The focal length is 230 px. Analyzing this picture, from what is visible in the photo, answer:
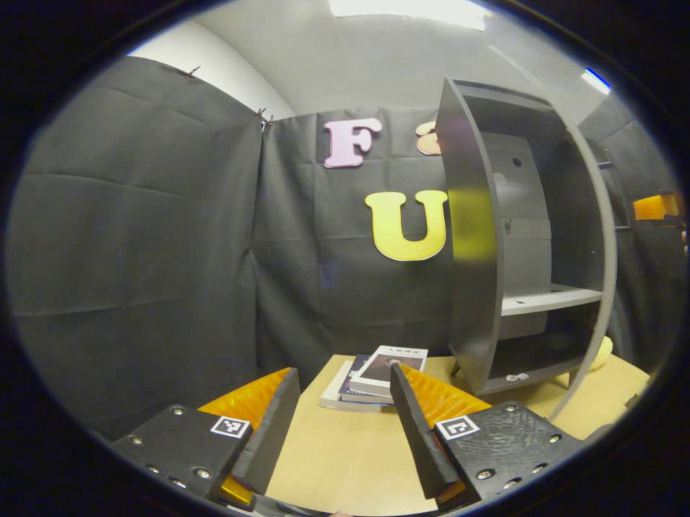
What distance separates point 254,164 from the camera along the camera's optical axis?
18.29 inches

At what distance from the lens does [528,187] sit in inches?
10.71

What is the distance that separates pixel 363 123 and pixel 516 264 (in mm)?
472

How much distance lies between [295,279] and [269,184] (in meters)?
0.25

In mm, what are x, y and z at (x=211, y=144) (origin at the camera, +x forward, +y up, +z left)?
(354, 263, 268)

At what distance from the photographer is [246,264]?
1.425 feet

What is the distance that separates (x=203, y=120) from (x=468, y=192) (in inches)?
19.72

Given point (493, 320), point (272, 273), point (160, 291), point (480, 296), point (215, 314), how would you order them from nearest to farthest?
point (493, 320) → point (480, 296) → point (160, 291) → point (215, 314) → point (272, 273)

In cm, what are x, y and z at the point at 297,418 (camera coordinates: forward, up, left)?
(21.5, -22.4, 5.9)

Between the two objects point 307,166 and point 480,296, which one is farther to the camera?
point 307,166

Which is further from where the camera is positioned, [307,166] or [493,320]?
[307,166]

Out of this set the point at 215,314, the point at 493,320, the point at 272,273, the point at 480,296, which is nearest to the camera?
the point at 493,320

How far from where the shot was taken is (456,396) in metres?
0.09

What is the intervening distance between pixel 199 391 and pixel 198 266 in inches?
10.08

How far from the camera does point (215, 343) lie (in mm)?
339

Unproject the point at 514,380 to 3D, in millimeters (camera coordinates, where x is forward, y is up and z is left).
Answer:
(166, -152, -187)

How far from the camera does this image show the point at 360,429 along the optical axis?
19.5 cm

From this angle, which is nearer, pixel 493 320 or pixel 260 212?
pixel 493 320

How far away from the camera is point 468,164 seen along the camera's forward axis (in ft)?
0.70

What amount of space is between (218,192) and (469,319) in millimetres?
478

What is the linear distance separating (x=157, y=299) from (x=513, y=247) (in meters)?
0.54

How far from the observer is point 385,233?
1.395 ft

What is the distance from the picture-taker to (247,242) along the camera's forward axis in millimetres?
443
